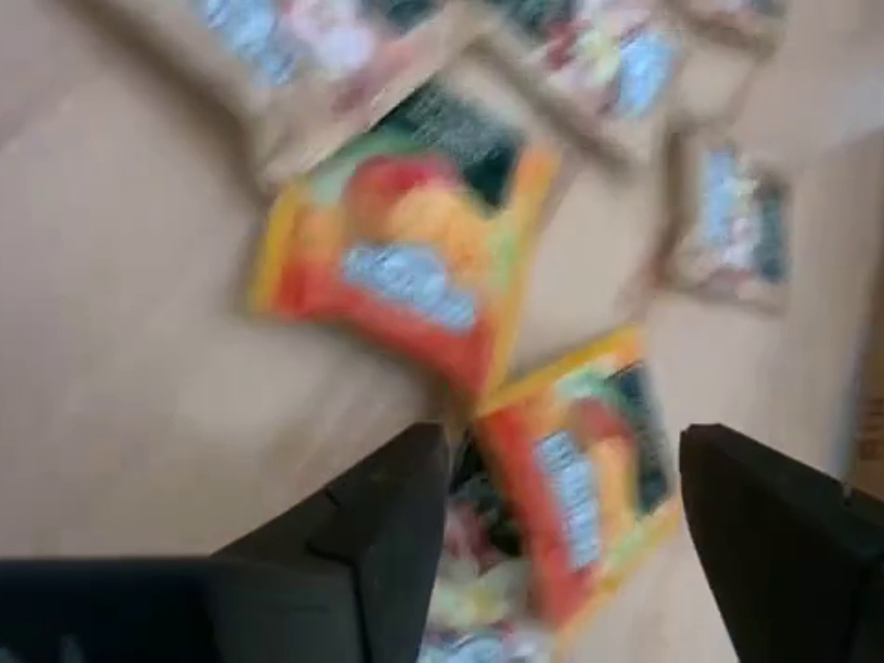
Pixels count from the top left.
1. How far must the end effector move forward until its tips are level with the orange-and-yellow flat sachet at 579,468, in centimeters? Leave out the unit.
3.4
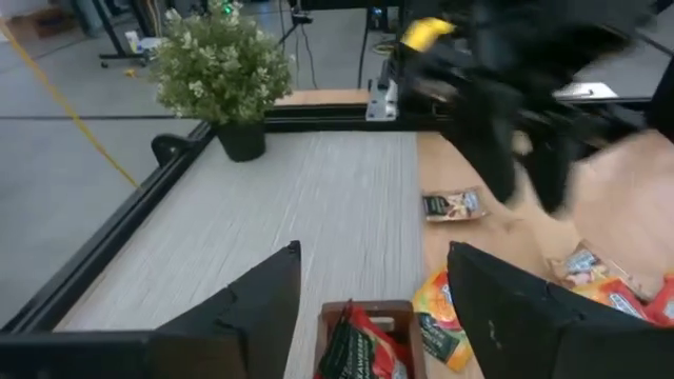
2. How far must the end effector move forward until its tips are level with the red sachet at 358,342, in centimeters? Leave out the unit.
8.3
